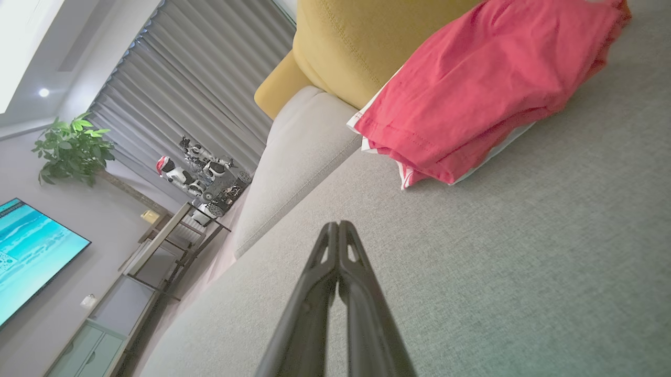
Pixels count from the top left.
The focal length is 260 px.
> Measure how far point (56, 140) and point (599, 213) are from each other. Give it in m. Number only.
4.12
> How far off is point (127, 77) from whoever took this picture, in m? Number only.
3.14
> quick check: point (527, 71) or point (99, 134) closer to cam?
point (527, 71)
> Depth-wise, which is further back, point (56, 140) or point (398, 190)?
point (56, 140)
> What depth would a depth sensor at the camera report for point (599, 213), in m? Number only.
0.14
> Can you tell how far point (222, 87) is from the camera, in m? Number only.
3.37
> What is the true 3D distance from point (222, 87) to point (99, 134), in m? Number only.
1.48
